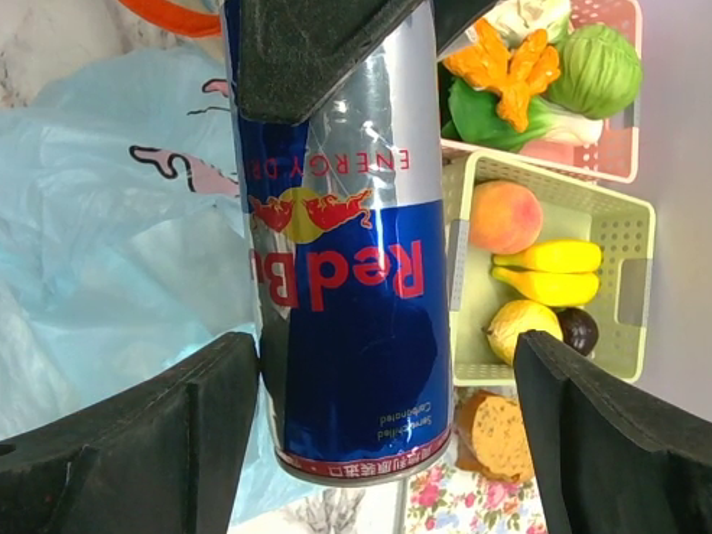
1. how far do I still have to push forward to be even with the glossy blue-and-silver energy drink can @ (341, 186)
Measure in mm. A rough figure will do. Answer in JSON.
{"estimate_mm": 11}
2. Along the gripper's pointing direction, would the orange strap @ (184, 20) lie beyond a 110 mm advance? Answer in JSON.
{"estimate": true}
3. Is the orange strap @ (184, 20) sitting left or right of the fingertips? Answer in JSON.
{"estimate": "left"}
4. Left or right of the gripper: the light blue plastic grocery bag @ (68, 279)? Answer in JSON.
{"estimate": "left"}
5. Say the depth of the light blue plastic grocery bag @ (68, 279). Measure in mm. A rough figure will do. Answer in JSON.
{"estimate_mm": 275}
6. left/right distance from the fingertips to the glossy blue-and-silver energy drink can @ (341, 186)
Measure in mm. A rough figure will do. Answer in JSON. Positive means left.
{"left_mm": 9}
